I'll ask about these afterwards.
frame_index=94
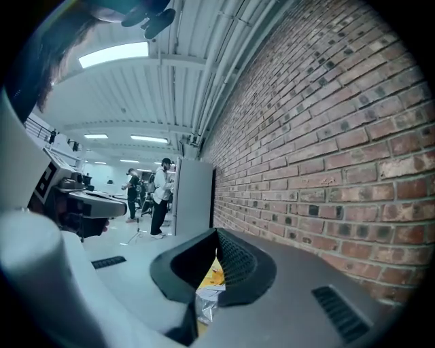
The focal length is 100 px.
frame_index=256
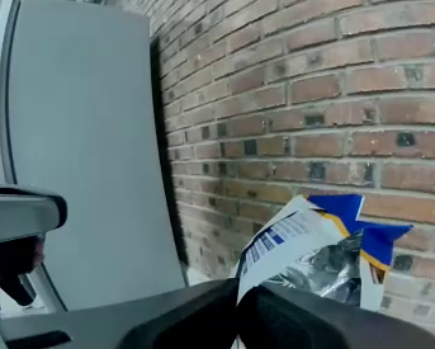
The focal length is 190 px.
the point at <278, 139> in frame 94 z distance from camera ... 1.7 feet
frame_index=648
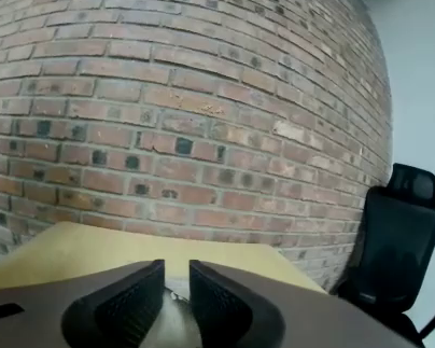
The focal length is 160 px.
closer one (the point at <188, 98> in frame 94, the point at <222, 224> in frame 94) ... the point at <222, 224> in frame 94
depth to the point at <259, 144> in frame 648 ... 1.6 feet
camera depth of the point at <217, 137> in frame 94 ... 5.8 feet
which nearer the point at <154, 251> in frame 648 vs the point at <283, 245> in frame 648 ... the point at <154, 251> in frame 648
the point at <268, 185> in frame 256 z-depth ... 1.6 feet
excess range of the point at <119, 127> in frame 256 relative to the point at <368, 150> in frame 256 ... 1.2 feet
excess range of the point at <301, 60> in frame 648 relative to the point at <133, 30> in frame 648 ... 0.7 feet
